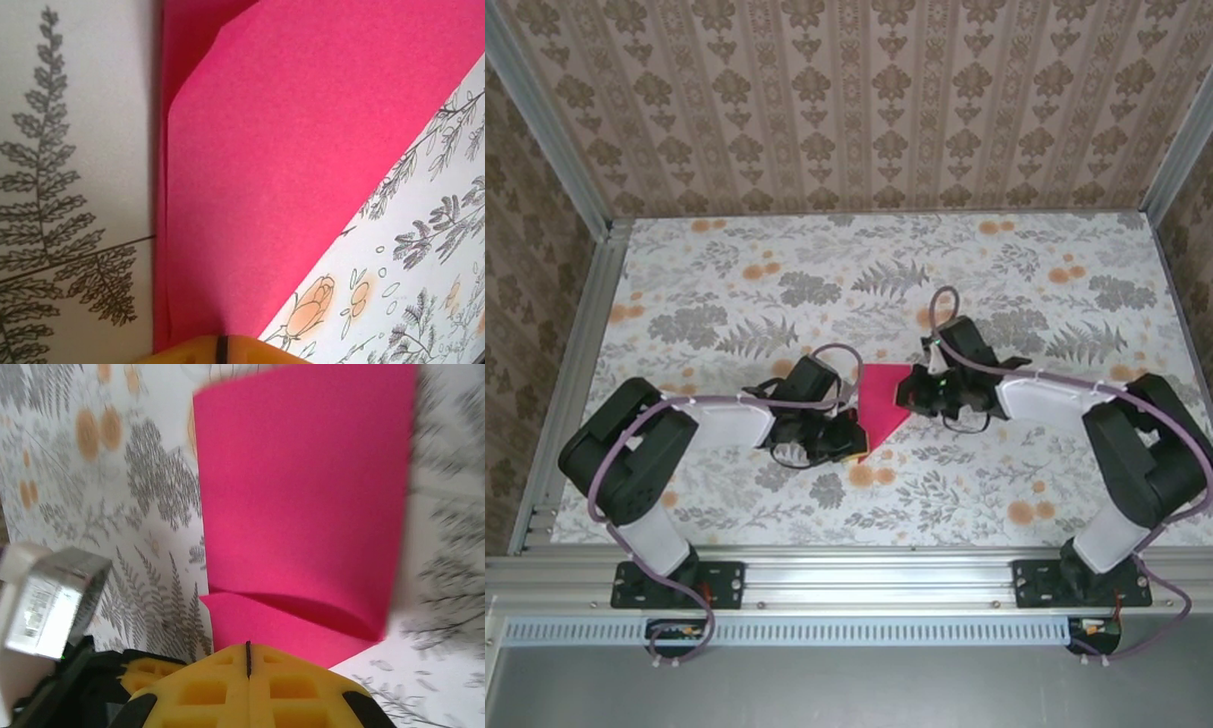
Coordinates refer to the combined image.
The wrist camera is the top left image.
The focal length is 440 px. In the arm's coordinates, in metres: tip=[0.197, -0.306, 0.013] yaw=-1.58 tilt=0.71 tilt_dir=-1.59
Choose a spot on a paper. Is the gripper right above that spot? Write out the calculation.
Paper: pixel (297, 150)
Where the gripper would land: (213, 351)
Offset right in the image ≈ 0.019 m
Offset up in the image ≈ 0.042 m
Image right, in the arm's axes = (cos(yaw), sin(yaw)) = (cos(-1.58), sin(-1.58)) = (-0.009, -1.000)
Image up, in the arm's axes = (-sin(yaw), cos(yaw)) = (1.000, -0.009)
Move = offset right * image right + offset up * image up = 0.019 * (-0.009, -1.000) + 0.042 * (1.000, -0.009) = (0.042, -0.019) m
Goal = tip + move = (0.197, -0.306) + (0.042, -0.019) = (0.239, -0.325) m
Length of the move = sqrt(0.042^2 + (-0.019)^2) = 0.046 m
Lined up (within 0.02 m)? 0.046 >= 0.02, so no
